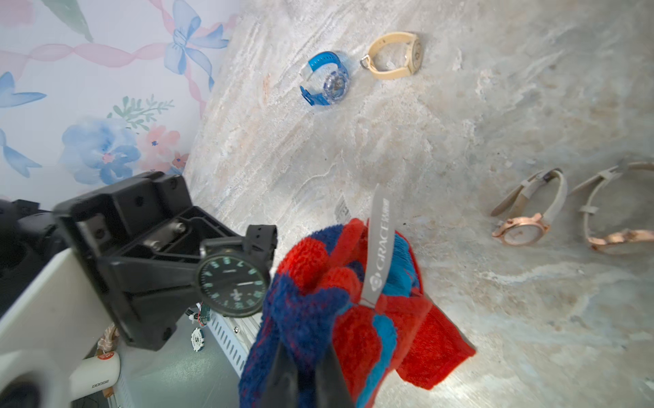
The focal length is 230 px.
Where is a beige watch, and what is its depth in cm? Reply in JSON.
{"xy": [393, 37], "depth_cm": 29.2}
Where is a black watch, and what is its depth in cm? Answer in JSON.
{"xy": [232, 275], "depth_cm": 11.8}
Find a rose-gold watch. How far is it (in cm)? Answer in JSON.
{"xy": [518, 231], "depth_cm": 19.8}
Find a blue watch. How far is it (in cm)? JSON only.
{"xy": [337, 81], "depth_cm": 31.6}
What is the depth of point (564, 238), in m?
0.19
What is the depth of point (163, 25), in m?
0.51
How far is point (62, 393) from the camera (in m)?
0.10
